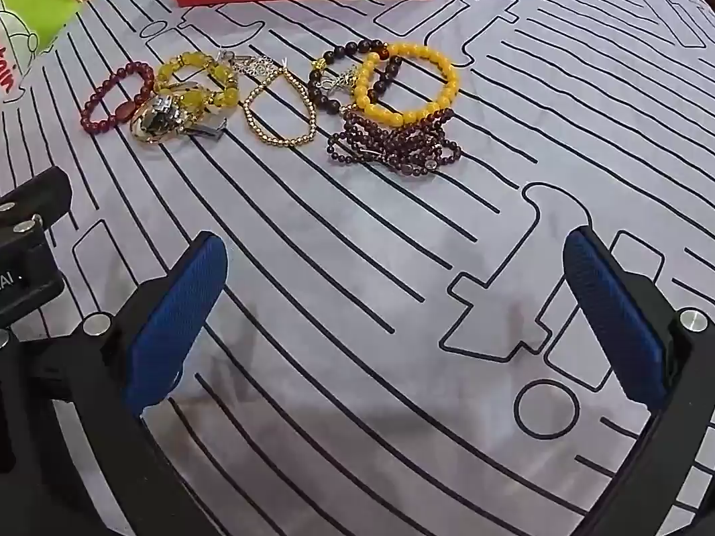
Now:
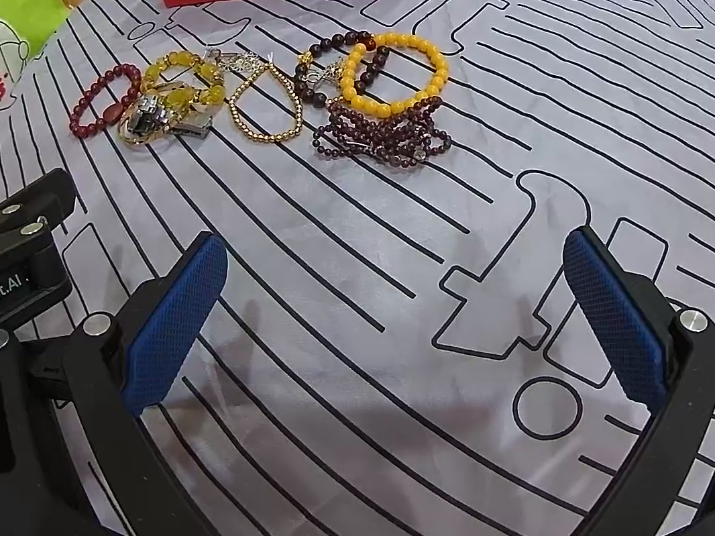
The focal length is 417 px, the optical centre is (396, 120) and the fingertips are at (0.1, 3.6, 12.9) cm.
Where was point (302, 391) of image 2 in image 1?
[313, 389]
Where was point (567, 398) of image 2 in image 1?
[565, 401]
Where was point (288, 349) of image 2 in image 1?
[299, 348]
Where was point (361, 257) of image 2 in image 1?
[372, 261]
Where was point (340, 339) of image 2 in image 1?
[351, 339]
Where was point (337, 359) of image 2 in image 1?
[347, 358]
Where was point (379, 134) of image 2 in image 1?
[392, 143]
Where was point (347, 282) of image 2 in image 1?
[359, 284]
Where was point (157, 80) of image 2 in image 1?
[171, 79]
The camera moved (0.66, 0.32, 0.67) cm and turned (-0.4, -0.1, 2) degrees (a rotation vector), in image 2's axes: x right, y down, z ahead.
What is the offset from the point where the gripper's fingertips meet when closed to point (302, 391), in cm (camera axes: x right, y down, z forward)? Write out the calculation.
In image 1: (313, 389)
Lens distortion: too large to triangulate
Depth ≈ 12.6 cm
Right of the camera ≈ -3.5 cm
Down from the camera ≈ 9.9 cm
From the fingertips = (right, down, depth) − fingertips = (-3.5, 9.9, 12.6) − (0.1, 3.6, 12.9) = (-3.6, 6.3, -0.3) cm
Is that point where the fingertips would close? no
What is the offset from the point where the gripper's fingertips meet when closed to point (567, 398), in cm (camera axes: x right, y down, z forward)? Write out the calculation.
In image 1: (565, 401)
Lens distortion: too large to triangulate
Depth ≈ 11.7 cm
Right of the camera ≈ 6.2 cm
Down from the camera ≈ 10.1 cm
From the fingertips = (right, down, depth) − fingertips = (6.2, 10.1, 11.7) − (0.1, 3.6, 12.9) = (6.1, 6.5, -1.2) cm
Is that point where the fingertips would close? no
